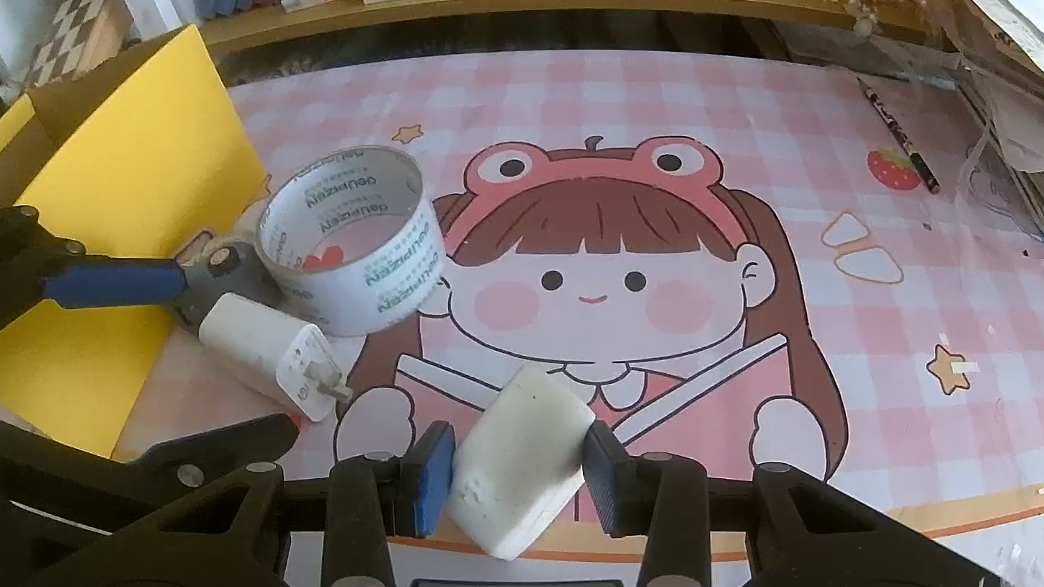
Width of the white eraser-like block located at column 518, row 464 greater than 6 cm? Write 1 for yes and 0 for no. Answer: 0
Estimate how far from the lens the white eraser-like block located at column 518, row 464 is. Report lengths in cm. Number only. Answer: 13.5
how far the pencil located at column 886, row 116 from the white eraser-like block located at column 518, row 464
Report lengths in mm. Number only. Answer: 342
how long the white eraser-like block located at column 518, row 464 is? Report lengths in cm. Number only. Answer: 4.7
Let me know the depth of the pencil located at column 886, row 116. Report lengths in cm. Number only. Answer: 28.7
